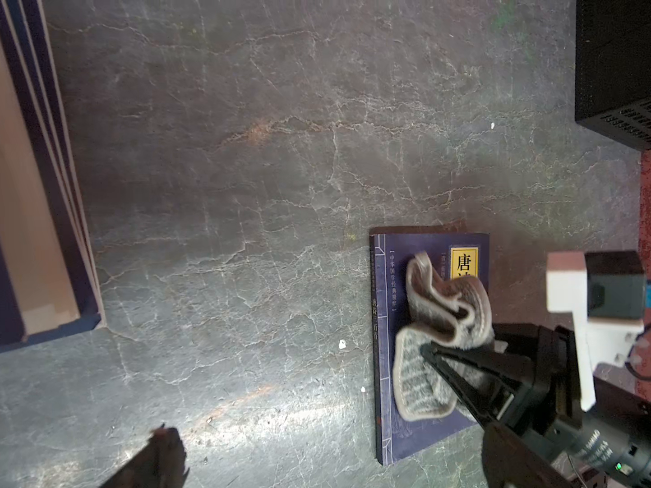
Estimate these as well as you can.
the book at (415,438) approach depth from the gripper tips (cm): 11.9
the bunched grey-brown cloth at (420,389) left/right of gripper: right
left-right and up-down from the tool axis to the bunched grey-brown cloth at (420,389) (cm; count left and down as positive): [-7.8, 12.6]
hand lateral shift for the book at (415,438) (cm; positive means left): -7.5
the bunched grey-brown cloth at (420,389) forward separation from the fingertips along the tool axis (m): 0.136
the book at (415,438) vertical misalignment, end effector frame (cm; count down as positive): 16.5
